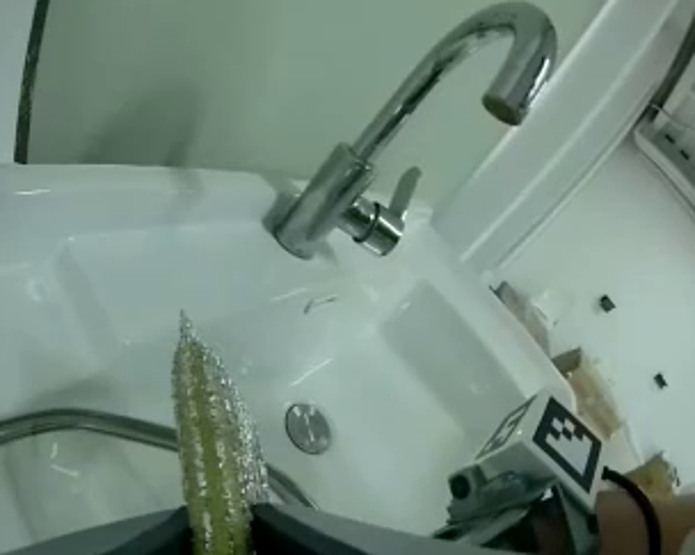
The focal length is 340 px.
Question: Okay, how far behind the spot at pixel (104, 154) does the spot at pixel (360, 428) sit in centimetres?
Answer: 13 centimeters

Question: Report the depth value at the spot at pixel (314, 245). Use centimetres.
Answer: 36 centimeters

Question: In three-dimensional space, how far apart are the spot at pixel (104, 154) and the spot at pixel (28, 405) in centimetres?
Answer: 31 centimeters

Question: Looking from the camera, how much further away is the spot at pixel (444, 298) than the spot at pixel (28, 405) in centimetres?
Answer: 50 centimeters

